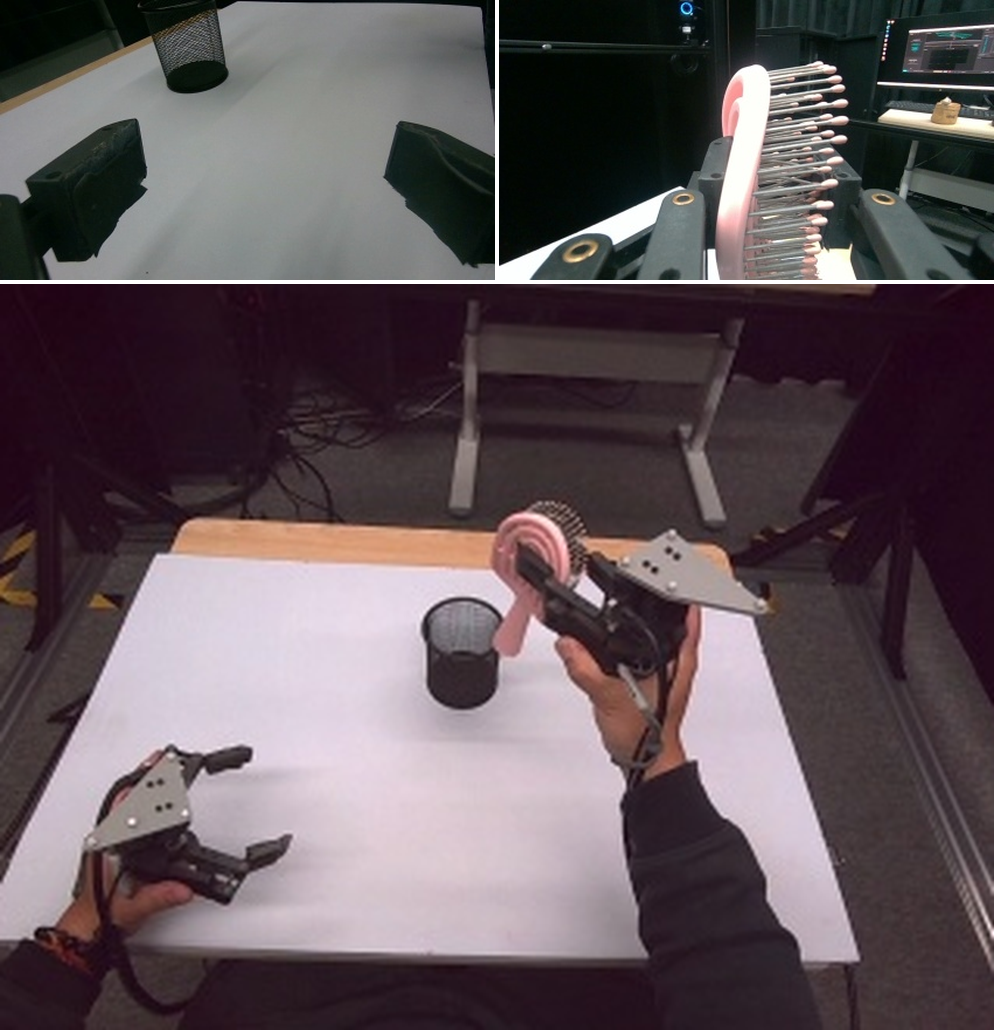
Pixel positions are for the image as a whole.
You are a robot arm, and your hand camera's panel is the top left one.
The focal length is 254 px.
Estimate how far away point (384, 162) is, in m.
0.195
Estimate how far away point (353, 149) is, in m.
0.209
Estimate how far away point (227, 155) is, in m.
0.221
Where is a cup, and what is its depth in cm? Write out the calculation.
Pixel: (188, 49)
Opposite edges: (156, 48), (221, 38)
Apparent size = √((221 − 156)² + (48 − 38)²) = 66 px
Actual size ≈ 7.8 cm
Distance = focal length × actual size / apparent size = 254 × 7.8 / 66 = 30.0 cm
